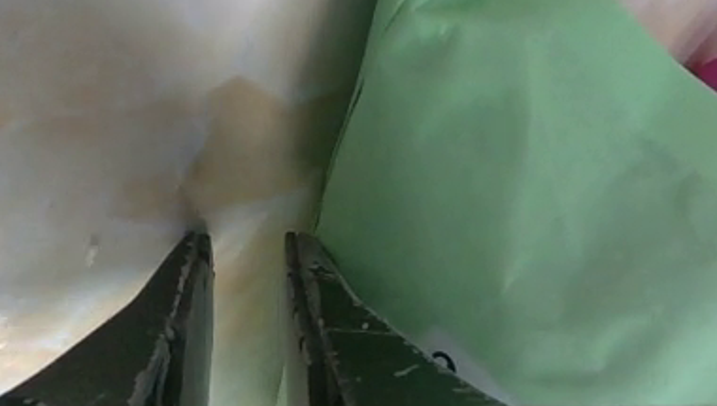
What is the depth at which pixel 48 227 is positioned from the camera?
4.64 inches

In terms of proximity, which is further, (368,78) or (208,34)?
(368,78)

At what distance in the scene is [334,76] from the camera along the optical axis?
140 millimetres

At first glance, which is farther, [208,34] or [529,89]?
[529,89]

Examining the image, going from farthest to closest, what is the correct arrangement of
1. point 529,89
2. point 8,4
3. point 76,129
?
point 529,89, point 76,129, point 8,4

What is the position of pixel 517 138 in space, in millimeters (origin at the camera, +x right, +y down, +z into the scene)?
(25, -11, 135)

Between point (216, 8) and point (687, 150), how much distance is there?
8.1 cm

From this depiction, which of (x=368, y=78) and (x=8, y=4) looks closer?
(x=8, y=4)

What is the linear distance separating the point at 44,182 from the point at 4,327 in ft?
0.108

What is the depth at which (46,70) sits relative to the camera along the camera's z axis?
0.314 ft

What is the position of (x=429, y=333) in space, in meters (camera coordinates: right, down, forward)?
(0.011, 0.022, 0.142)

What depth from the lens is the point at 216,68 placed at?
118 mm

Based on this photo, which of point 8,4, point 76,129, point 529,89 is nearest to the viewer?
point 8,4

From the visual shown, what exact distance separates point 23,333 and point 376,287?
0.201 feet

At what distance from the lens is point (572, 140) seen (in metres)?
0.136

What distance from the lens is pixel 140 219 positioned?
5.19 inches

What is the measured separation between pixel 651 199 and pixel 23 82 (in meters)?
0.099

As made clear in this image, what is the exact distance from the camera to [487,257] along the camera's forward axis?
0.138 meters

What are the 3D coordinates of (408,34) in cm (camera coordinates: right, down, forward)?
(0.8, -2.7, 13.1)

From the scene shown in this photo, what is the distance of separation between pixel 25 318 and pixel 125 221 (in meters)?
0.024

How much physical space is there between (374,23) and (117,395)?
2.83 inches

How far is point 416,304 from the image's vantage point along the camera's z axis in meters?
0.143

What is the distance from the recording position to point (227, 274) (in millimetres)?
166
